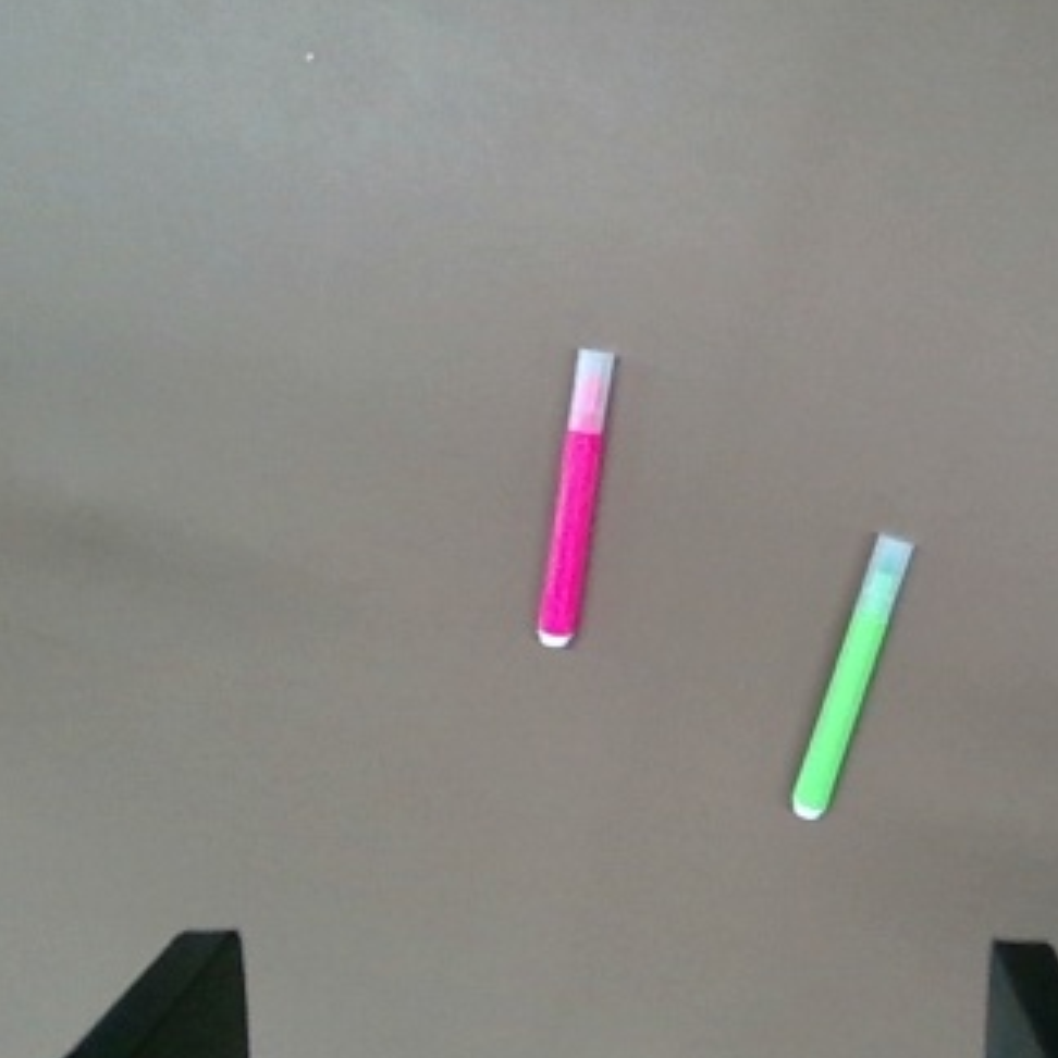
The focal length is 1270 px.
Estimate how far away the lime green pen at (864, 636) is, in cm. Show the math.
Physical size: about 13.2 cm
Edges: (804, 817), (897, 539)
Size in pixels = sqrt((897 - 804)^2 + (817 - 539)^2) = 293 px
Depth = focal length * physical size / size in pixels = 1270 * 13.2 / 293 = 57.2 cm
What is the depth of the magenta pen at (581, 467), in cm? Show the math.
Physical size: about 13.4 cm
Edges: (555, 648), (598, 351)
Size in pixels = sqrt((598 - 555)^2 + (648 - 351)^2) = 300 px
Depth = focal length * physical size / size in pixels = 1270 * 13.4 / 300 = 56.7 cm
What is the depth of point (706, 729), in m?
0.572
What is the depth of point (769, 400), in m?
0.548
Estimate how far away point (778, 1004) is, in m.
0.589
